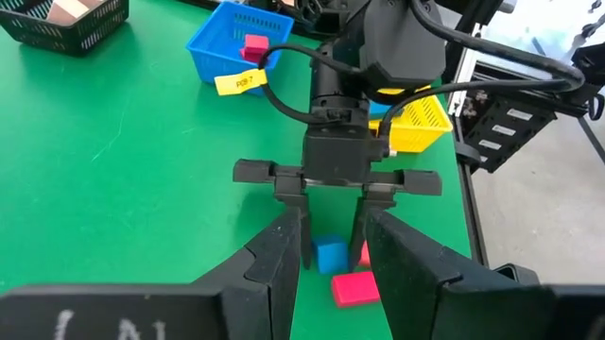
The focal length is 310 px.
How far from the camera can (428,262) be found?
2.61 inches

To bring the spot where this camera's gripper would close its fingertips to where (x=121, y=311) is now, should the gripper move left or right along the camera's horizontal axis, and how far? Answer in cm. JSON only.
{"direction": "left", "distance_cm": 3.2}

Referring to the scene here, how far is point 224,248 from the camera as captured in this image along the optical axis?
28.9 cm

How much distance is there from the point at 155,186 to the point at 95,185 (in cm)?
5.6

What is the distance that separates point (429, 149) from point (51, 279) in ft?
1.45

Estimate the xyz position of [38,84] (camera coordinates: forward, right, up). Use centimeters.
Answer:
(36.8, -32.4, 10.7)

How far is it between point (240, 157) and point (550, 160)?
2.40 metres

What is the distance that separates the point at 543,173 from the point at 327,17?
7.357 feet

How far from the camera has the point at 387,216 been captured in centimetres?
9.6

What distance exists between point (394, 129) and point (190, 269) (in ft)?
0.88

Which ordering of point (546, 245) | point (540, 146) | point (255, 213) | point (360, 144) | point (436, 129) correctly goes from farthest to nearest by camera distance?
point (540, 146)
point (546, 245)
point (436, 129)
point (255, 213)
point (360, 144)

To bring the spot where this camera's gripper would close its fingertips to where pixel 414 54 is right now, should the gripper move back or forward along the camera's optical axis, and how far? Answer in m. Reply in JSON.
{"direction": "forward", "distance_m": 0.080}

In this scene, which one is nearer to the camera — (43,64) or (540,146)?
(43,64)

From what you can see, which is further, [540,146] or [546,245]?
[540,146]

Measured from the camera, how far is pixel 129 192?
1.002ft

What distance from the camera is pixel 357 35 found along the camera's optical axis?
0.20 metres

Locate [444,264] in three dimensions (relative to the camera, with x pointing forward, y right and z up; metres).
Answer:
(0.065, 0.030, -0.020)

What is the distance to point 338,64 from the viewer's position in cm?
22.1

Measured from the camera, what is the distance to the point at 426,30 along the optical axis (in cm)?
19.0

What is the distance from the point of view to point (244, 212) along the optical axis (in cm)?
31.7

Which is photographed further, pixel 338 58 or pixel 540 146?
pixel 540 146

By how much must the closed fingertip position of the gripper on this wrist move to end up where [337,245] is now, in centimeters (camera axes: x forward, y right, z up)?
(17.9, 2.0, -4.9)

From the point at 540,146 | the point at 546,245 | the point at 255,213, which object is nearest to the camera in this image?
the point at 255,213

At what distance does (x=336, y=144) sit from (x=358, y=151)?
0.058 ft

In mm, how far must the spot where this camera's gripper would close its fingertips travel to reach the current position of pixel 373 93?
146

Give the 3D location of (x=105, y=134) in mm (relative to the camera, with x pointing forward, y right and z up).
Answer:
(343, -225, 43)

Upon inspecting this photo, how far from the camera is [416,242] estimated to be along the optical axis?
0.08 meters
